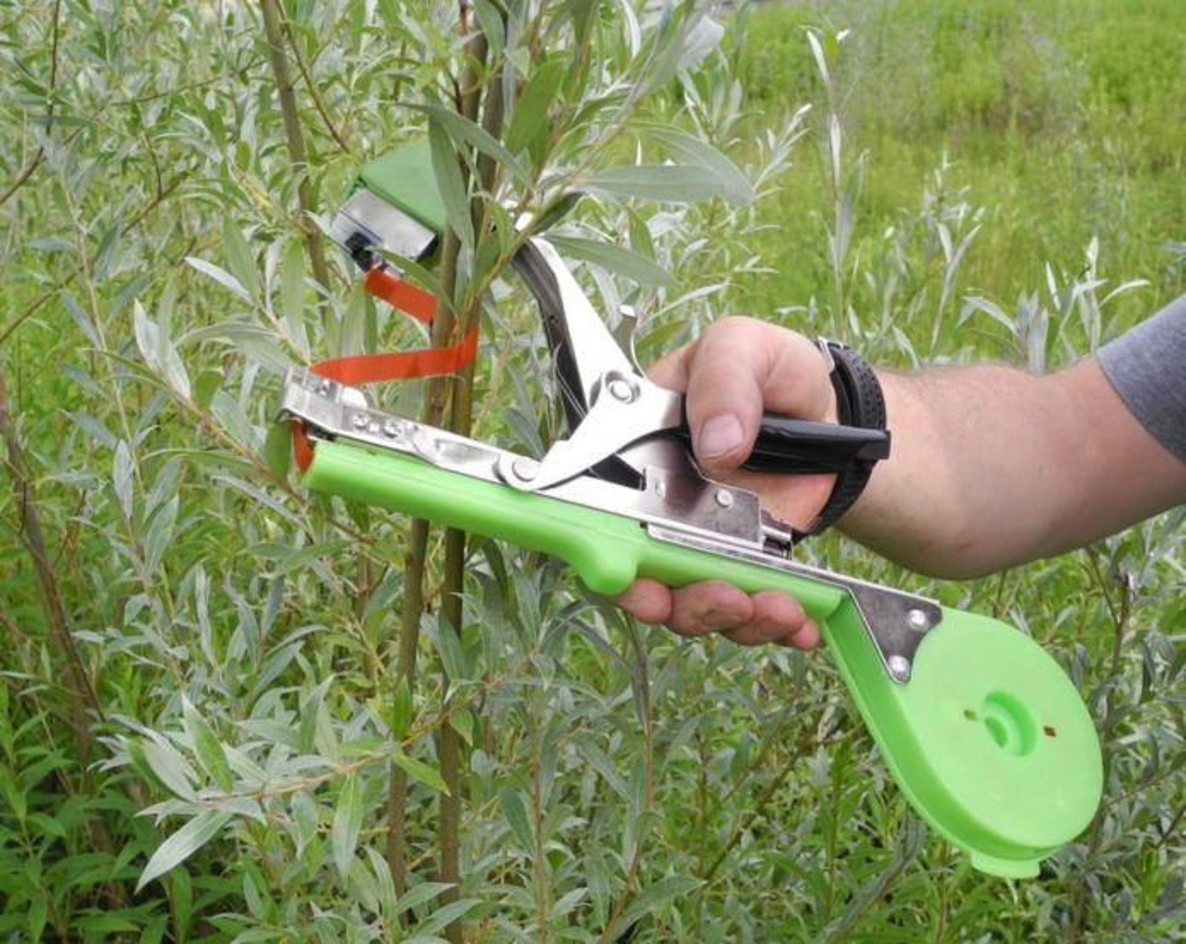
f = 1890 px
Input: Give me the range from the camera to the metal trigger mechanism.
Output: Close to 603 mm.
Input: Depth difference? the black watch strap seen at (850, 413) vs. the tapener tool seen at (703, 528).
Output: By about 112 mm.
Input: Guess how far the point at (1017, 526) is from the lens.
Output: That's 786 mm.
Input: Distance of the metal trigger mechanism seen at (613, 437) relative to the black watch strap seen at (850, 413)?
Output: Straight line: 161 mm.
